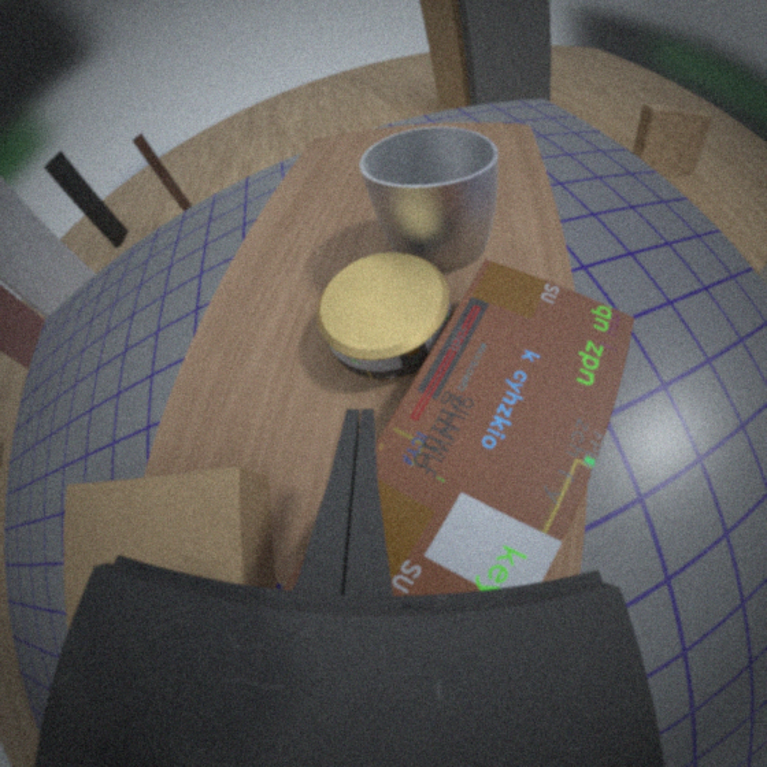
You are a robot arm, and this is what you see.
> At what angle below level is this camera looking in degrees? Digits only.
62
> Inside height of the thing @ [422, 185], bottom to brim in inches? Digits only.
3
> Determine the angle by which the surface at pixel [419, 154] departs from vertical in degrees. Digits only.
1
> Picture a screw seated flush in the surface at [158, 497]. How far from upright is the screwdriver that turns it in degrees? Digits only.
0
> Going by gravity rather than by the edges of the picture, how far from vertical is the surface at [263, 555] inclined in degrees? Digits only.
0
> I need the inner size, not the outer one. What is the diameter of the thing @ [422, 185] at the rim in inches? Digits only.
3
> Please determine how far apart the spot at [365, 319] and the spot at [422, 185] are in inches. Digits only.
3
